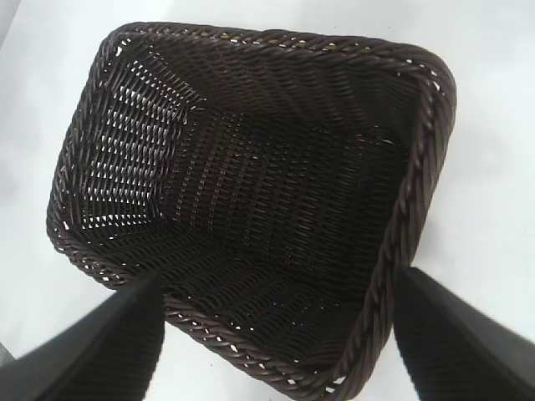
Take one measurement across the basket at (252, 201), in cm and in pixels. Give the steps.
Real span ≈ 19.5 cm
Opposite edges: (194, 339), (292, 32)
Apparent span = √((292 − 194)² + (339 − 32)²) = 322 px
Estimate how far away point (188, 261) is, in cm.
33.2
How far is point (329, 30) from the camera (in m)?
0.399
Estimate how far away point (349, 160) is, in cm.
34.7
